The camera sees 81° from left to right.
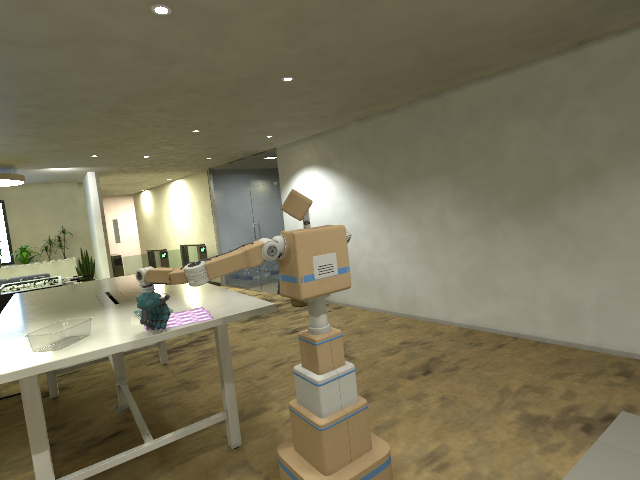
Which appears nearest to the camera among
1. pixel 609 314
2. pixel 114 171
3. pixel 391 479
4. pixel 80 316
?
pixel 391 479

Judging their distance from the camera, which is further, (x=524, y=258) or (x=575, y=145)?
(x=524, y=258)

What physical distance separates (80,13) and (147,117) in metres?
2.099

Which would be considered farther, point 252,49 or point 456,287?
point 456,287

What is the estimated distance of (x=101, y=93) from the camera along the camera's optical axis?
3187mm

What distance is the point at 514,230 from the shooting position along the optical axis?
377.2 cm

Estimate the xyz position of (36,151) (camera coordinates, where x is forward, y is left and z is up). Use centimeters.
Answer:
(506.9, 386.1, 120.5)

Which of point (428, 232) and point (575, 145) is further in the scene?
point (428, 232)

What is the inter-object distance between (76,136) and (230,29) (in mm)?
3227

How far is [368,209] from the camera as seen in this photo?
17.027ft

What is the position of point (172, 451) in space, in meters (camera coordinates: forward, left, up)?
(2.522, 1.000, -1.433)

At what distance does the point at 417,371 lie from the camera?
3336 mm

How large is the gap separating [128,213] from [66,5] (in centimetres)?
1187.5

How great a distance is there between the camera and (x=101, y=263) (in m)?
7.312

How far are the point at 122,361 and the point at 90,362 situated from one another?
830 mm

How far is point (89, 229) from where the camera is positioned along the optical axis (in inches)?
338.03

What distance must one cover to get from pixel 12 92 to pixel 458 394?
425.4 centimetres

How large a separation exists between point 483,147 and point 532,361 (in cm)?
213.9

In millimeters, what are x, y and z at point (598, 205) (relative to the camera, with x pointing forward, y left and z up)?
(3225, -2414, 299)

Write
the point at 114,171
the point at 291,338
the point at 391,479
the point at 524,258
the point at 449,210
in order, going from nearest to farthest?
the point at 391,479, the point at 524,258, the point at 449,210, the point at 291,338, the point at 114,171

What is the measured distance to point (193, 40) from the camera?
242.3cm

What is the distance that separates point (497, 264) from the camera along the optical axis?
12.941ft

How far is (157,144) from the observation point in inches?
212.23
